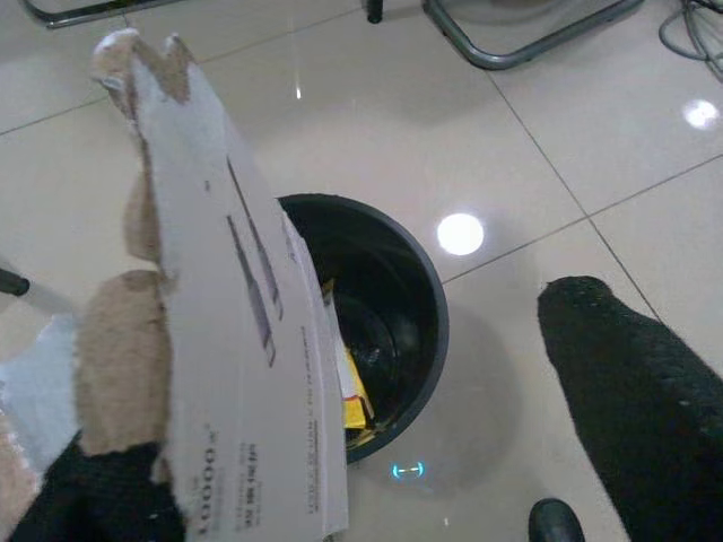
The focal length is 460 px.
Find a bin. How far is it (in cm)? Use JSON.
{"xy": [391, 328], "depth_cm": 63.3}
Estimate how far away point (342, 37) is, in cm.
83.7
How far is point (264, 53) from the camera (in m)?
0.824
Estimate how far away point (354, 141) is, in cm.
76.5
